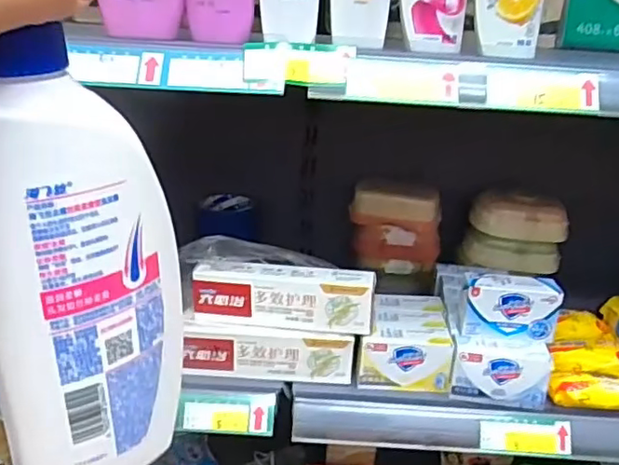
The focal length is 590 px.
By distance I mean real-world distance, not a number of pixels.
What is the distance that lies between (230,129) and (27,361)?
67.0 centimetres

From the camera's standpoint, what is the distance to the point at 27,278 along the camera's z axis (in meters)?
0.224

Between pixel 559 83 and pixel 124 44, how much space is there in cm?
36.8

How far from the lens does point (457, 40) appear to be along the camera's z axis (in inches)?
20.66

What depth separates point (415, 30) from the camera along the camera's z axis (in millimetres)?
525

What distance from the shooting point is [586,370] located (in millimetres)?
641

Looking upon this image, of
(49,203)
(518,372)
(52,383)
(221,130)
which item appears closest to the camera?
(49,203)

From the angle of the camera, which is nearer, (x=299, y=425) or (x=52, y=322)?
(x=52, y=322)

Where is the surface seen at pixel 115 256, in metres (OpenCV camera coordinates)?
(-0.078, 0.010, 0.241)

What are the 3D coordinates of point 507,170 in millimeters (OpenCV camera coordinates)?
(323, -102, 958)

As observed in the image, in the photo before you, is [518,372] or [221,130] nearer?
[518,372]

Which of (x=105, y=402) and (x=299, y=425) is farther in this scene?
(x=299, y=425)

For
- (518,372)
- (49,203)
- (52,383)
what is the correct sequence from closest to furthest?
(49,203), (52,383), (518,372)

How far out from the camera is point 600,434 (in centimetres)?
61.9

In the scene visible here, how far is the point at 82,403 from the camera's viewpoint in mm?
253

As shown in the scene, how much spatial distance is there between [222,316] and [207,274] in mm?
50

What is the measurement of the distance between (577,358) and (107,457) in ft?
1.757

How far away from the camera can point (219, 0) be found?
0.514 meters

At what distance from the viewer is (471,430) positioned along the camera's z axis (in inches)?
24.86

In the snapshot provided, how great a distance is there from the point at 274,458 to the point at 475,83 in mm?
728

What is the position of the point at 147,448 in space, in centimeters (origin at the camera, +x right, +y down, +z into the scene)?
(-7.7, 10.3, 28.6)

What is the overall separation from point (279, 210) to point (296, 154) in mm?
94

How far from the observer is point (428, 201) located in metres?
0.837
